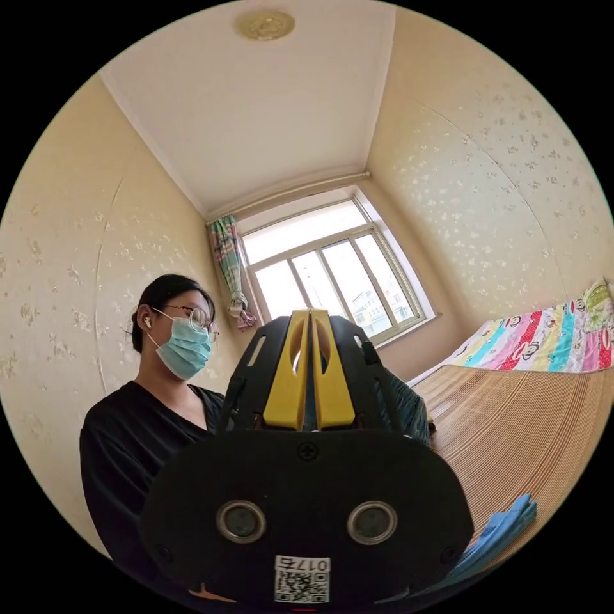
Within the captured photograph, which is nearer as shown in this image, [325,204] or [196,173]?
[196,173]

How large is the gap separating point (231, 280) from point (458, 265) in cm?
226.1

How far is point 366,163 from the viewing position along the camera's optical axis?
1.858 meters

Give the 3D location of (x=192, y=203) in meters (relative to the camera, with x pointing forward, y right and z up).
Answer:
(1.639, -1.391, 1.321)

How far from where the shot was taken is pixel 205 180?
4.923 feet

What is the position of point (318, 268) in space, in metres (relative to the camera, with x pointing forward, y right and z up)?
(2.009, 0.113, 0.521)

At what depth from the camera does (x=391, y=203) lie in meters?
1.872

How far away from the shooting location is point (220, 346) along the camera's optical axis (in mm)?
1392

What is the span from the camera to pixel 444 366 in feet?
3.393

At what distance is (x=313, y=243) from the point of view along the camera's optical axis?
6.777 ft

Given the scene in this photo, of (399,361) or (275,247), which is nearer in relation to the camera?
(399,361)

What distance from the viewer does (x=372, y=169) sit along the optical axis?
1.830 meters

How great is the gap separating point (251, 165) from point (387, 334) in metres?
2.396

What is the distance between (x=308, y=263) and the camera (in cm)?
203.4

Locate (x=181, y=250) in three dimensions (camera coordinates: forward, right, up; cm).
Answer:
(119.7, -103.8, 51.7)

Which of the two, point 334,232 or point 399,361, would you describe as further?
point 334,232

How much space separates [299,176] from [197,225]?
142.0 centimetres

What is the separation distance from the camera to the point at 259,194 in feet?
6.461

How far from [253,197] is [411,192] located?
74.27 inches

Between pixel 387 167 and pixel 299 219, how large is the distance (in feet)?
4.303

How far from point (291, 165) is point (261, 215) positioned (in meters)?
0.744
